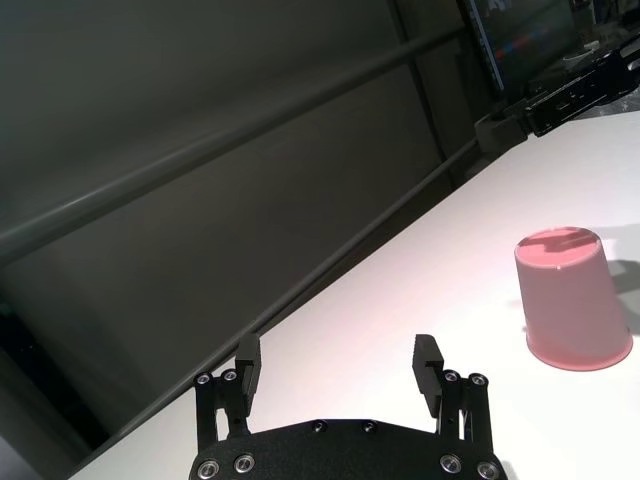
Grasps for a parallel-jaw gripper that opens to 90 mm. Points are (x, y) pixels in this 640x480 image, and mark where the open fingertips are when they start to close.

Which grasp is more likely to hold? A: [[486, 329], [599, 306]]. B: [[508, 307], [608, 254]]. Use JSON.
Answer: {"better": "B", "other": "slips"}

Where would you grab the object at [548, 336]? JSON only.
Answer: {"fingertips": [[505, 290], [633, 276]]}

